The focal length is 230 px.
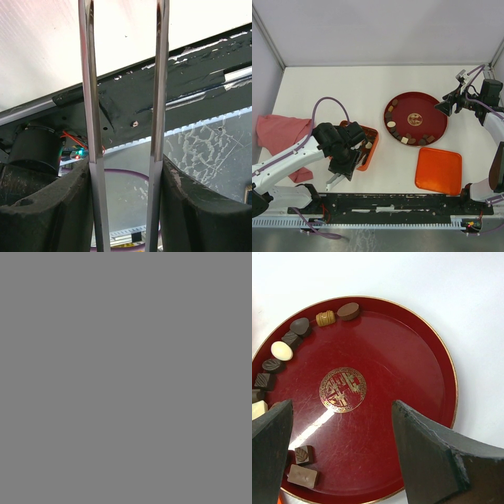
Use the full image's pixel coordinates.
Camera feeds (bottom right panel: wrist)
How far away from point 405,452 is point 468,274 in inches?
14.49

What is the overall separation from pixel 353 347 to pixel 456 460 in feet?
0.99

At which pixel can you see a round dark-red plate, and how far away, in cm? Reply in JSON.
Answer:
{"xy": [406, 357], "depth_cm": 34.0}

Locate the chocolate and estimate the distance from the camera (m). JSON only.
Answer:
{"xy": [281, 350], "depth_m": 0.342}

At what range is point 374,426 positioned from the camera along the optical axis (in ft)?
1.00

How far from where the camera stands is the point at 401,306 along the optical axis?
34.7 cm

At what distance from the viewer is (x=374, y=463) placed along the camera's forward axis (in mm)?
287

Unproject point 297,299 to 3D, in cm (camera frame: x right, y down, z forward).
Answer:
(-15.0, -14.8, 40.7)

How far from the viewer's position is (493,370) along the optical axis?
1.078 ft

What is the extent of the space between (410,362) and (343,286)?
197 millimetres

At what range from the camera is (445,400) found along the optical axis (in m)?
0.31

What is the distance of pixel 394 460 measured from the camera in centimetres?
28.7

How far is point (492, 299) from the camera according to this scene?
1.219ft

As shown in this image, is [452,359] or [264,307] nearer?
[452,359]

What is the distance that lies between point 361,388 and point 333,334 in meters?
0.11

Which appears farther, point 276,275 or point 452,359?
point 276,275

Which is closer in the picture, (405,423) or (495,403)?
(405,423)

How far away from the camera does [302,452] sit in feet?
0.93

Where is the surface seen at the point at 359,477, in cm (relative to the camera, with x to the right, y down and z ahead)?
(-2.4, 12.5, 28.1)
